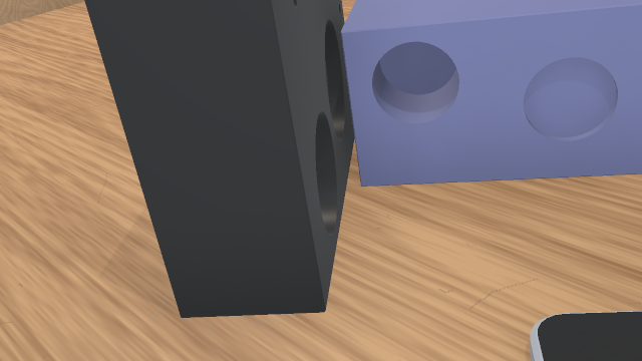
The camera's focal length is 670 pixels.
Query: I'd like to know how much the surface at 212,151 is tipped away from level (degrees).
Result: 90
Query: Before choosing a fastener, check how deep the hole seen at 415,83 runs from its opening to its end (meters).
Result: 0.032
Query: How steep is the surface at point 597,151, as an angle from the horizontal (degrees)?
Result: 90
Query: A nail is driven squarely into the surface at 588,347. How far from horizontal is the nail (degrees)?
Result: 90
